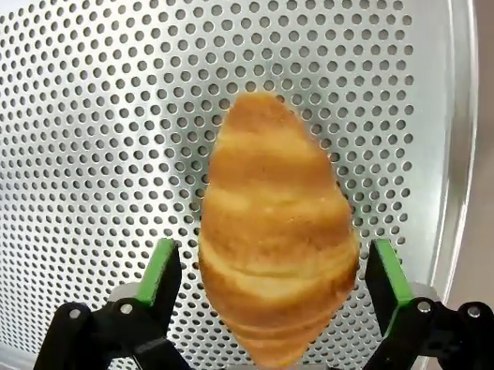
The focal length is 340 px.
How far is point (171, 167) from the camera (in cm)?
15.7
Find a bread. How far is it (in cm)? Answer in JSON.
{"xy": [278, 247], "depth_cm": 11.7}
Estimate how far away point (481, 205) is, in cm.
16.5
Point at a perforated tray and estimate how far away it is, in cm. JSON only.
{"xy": [118, 41], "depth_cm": 14.1}
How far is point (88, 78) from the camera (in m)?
0.145
